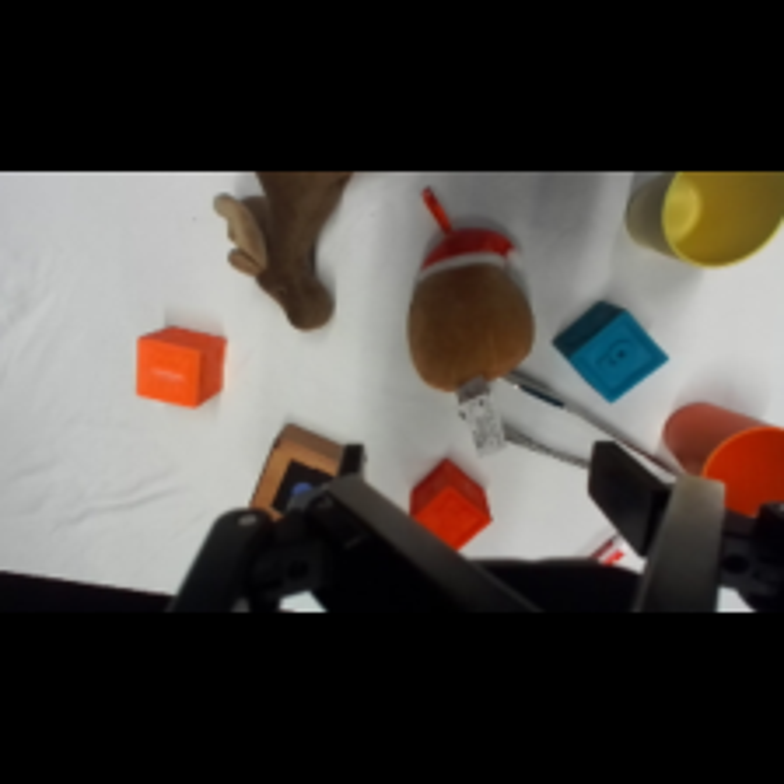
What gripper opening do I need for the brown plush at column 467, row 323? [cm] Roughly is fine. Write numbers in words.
nine centimetres
